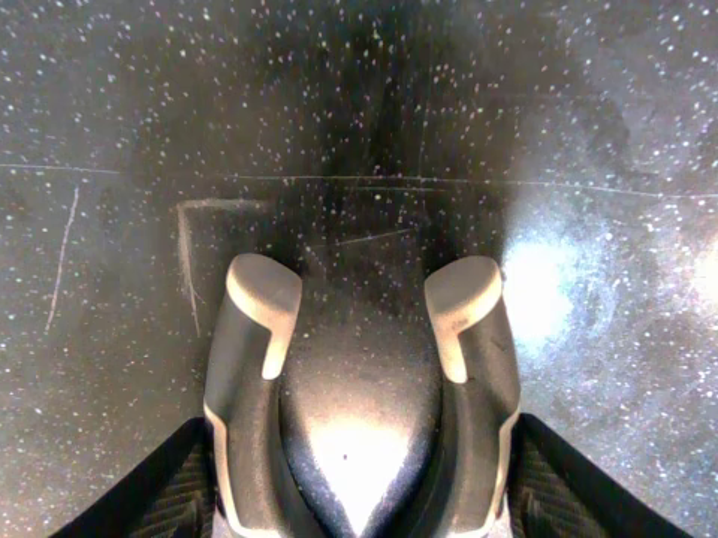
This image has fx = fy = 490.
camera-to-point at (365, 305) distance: 4 inches
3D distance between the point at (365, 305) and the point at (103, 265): 2 inches
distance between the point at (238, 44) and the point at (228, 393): 2 inches
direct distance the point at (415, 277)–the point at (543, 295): 1 inch
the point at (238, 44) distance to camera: 3 inches
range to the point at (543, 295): 4 inches
